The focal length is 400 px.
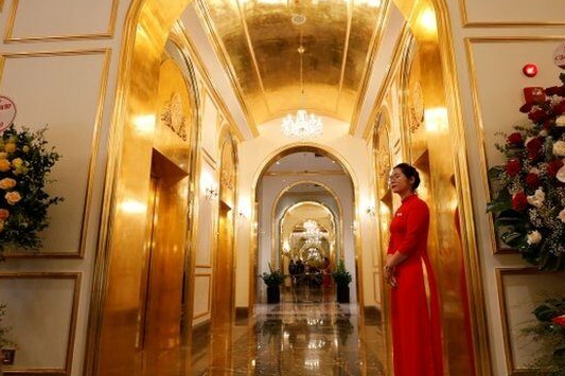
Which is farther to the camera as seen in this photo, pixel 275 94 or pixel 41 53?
pixel 275 94

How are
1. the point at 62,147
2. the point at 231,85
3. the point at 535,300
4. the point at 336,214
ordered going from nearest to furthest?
the point at 535,300, the point at 62,147, the point at 231,85, the point at 336,214

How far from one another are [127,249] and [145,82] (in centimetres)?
132

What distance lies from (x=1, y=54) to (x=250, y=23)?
11.5 feet

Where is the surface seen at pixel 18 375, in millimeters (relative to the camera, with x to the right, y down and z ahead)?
(-1607, 1141, 2557)

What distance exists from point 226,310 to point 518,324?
251 inches

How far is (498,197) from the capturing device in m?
2.20

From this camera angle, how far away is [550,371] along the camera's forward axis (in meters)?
1.89

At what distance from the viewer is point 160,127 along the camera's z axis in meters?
4.77

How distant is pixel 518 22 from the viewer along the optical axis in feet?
9.21

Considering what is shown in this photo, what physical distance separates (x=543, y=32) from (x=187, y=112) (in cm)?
438

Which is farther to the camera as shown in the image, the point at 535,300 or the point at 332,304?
the point at 332,304

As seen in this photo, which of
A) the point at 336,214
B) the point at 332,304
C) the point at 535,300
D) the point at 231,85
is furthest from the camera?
the point at 336,214

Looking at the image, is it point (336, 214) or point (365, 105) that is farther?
point (336, 214)

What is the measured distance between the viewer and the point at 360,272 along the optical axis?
28.5 ft

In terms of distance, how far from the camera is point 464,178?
2.55 m

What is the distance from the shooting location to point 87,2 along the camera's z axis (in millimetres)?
3183

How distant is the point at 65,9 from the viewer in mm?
3176

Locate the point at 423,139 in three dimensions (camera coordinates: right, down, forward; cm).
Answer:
(172, -60, 480)

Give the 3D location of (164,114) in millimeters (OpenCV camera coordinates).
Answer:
(-1429, -896, 4911)

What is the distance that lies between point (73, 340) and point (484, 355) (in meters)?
2.47

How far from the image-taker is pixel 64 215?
8.91ft

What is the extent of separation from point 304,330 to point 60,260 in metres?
4.53
